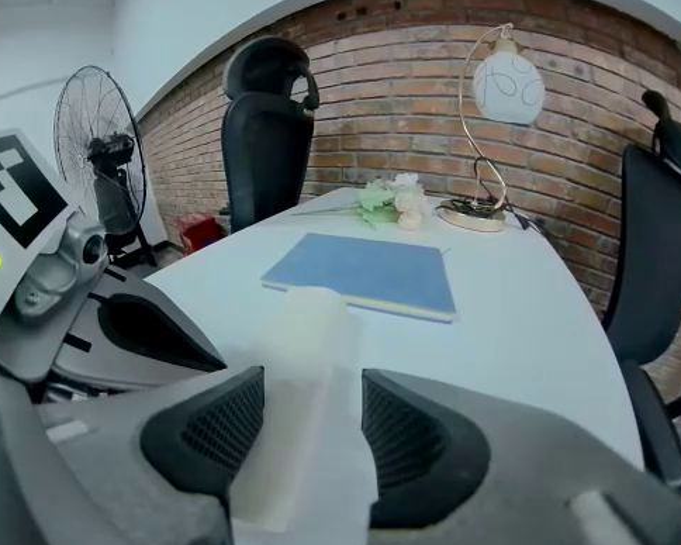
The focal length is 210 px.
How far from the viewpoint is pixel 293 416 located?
0.383 feet

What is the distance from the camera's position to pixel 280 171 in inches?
19.73

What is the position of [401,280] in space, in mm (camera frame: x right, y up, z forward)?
(68, -10, 236)

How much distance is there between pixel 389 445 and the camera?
7.2 centimetres

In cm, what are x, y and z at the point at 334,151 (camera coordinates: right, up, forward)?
(-1.6, 44.5, 72.1)

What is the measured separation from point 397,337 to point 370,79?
0.76 metres

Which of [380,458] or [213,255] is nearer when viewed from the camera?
[380,458]

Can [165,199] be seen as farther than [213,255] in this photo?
Yes

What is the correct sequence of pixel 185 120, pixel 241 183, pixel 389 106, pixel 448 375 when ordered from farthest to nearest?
pixel 185 120
pixel 389 106
pixel 241 183
pixel 448 375

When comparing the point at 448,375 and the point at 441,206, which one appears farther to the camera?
the point at 441,206

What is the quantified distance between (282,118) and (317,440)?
1.704 feet

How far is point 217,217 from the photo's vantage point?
4.125 ft

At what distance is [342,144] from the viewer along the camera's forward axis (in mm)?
694

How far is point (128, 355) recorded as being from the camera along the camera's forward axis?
0.07 meters

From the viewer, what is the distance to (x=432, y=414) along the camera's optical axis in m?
0.06

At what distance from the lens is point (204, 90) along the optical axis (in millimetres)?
809

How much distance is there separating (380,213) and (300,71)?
41.5 cm

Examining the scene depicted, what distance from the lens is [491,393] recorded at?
13.2 centimetres

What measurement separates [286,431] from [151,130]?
2.38 metres

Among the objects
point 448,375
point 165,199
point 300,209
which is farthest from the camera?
point 165,199

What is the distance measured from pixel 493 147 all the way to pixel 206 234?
1.48 m

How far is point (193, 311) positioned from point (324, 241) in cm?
20.7

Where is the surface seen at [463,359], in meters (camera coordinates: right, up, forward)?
(0.102, -0.071, 0.159)
